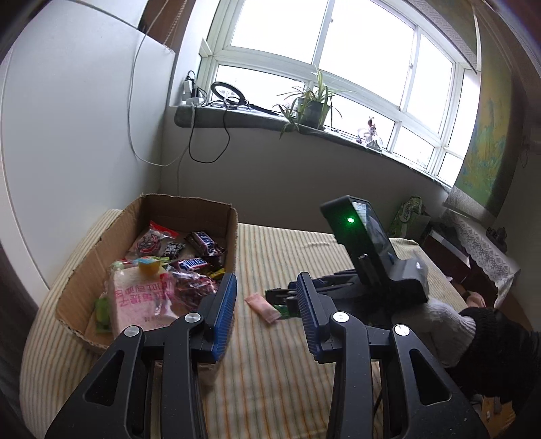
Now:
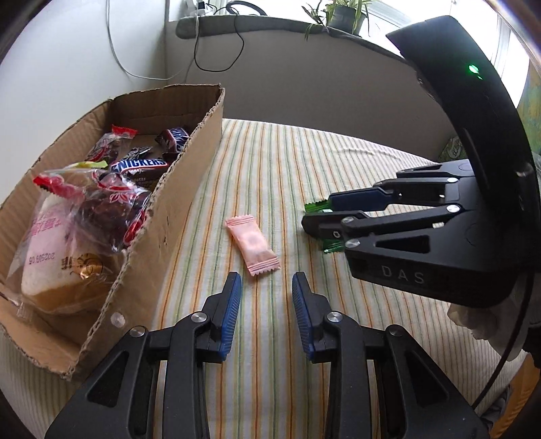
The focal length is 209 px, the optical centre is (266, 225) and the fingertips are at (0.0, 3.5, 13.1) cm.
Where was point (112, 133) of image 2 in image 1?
[155, 229]
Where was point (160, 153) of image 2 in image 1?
[190, 249]
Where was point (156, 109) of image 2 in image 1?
[182, 212]
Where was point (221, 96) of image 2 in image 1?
[233, 215]
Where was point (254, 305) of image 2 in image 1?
[269, 344]
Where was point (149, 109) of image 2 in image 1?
[176, 212]
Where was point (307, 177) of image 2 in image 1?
[286, 269]
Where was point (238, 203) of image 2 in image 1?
[250, 288]
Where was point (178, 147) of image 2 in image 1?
[209, 250]
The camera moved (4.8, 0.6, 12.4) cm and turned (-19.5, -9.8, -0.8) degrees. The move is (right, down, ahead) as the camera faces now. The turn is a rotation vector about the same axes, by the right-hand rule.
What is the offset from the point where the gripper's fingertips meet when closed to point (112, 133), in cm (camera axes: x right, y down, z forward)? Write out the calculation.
In image 1: (155, 229)
Lens distortion: too large to triangulate
Estimated depth ≈ 15.3 cm
Right of the camera ≈ -15.7 cm
Down from the camera ≈ -9.3 cm
Offset = (right, down, depth) − fingertips = (-15.7, -9.3, 15.3) − (0.0, 3.5, 13.1) = (-15.7, -12.8, 2.2) cm
Between the fingers? no
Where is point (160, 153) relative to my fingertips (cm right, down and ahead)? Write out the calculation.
In image 1: (190, 249)
Lens distortion: too large to triangulate
Estimated depth ≈ 18.6 cm
Right of the camera ≈ -11.0 cm
Down from the camera ≈ -7.4 cm
Offset = (right, down, depth) − fingertips = (-11.0, -7.4, 18.6) − (0.0, 3.5, 13.1) = (-11.0, -10.9, 5.5) cm
Between the fingers? no
